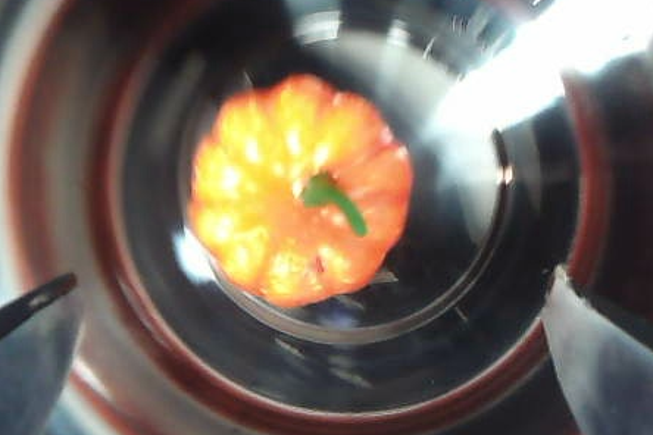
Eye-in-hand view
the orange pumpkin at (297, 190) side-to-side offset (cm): left: 0.5
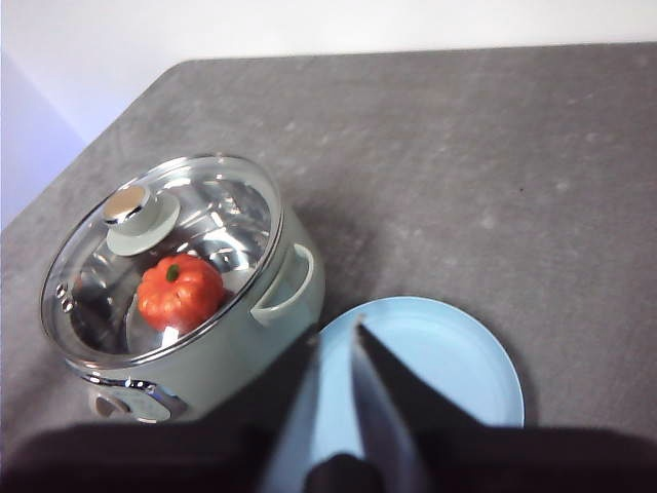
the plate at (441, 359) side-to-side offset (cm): right: 9.6
